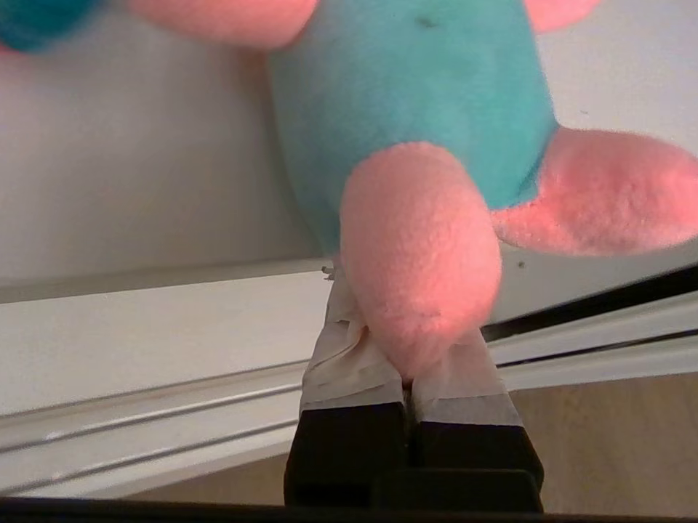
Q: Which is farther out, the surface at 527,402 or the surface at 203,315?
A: The surface at 527,402
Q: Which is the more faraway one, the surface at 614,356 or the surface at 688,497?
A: The surface at 688,497
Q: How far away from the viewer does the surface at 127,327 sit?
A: 57.1cm
